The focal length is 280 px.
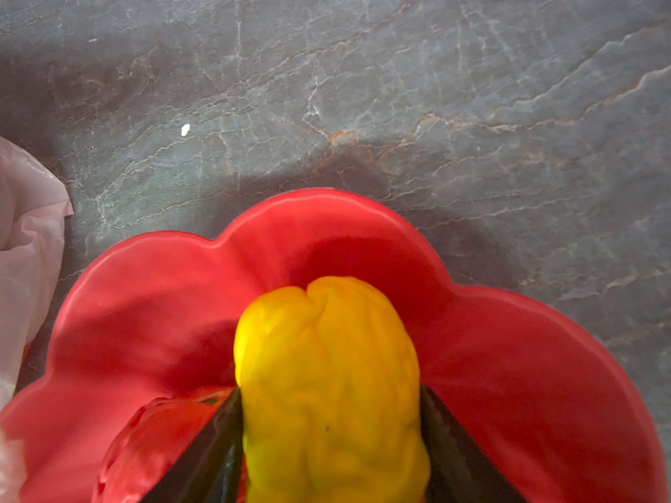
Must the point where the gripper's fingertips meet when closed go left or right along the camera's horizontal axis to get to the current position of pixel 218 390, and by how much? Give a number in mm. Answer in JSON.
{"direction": "left", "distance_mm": 47}

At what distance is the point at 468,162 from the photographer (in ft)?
0.47

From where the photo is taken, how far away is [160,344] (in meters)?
0.14

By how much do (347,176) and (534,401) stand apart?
0.12 meters

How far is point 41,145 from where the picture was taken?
0.18 m

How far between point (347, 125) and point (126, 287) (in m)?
0.13

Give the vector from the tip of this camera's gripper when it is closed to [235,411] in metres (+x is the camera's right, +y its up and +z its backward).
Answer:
(-0.025, 0.004, 0.012)

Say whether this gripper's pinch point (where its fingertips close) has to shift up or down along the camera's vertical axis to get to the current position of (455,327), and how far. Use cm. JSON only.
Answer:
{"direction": "up", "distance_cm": 2.3}

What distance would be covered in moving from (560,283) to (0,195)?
0.32 metres

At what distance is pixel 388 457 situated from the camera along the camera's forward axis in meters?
0.08

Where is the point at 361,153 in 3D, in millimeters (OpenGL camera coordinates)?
(14, 50, -153)

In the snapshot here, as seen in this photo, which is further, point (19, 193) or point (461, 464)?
point (19, 193)

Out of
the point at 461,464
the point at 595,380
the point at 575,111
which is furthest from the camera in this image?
the point at 575,111

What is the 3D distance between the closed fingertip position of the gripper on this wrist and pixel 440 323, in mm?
50

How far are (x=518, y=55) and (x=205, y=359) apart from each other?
0.22m

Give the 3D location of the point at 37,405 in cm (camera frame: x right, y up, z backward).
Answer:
(-12.2, -5.9, -11.3)

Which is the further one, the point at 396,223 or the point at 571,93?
the point at 571,93

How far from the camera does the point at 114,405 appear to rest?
0.428 ft

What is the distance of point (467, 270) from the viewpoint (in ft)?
0.46

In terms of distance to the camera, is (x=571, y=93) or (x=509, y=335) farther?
(x=571, y=93)

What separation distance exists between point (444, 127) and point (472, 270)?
70 mm

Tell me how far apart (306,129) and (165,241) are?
9.3 cm

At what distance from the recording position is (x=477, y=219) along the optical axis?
14.2cm

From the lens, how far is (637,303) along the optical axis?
131mm

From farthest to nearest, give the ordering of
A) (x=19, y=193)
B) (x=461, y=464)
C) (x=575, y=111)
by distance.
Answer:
(x=19, y=193) → (x=575, y=111) → (x=461, y=464)

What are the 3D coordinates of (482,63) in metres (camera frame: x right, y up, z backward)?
(0.076, 0.092, -0.148)

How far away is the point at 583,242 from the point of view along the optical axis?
0.14 meters
